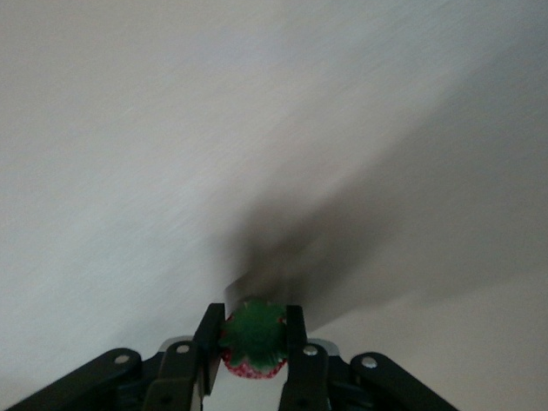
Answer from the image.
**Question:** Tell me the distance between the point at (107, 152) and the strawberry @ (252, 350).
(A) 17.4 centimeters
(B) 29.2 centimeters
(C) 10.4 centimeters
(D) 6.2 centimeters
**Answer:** C

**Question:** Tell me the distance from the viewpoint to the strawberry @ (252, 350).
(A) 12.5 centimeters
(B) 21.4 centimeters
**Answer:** A

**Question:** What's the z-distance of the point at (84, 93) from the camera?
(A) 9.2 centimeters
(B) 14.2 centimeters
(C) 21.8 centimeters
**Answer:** B

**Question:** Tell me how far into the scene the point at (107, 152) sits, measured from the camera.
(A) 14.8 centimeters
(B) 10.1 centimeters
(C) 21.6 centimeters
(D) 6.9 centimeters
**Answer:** A

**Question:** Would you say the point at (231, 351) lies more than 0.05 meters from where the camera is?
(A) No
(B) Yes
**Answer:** B

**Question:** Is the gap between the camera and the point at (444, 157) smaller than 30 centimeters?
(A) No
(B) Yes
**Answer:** B

